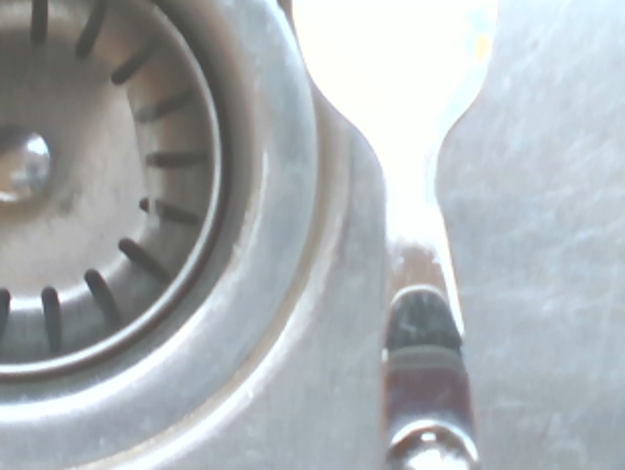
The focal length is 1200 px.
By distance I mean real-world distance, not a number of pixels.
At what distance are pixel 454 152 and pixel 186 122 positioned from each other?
0.048m

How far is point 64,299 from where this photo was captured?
22.2cm

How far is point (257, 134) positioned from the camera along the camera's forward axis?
206 mm

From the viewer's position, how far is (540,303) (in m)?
0.207

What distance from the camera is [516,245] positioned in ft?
0.676

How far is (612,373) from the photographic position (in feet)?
0.681

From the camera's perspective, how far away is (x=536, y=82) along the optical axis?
0.205 meters

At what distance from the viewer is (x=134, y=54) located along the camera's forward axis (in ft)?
0.706

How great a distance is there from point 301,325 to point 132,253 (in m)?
0.038

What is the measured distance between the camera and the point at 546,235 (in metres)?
0.206

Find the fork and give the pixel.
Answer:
(403,34)

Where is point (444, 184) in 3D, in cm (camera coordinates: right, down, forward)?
(2.2, -0.9, 20.5)

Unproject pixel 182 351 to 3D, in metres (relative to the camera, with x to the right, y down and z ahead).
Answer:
(-0.022, 0.020, 0.205)

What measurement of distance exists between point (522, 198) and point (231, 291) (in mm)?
51

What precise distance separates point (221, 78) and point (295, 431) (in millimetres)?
61
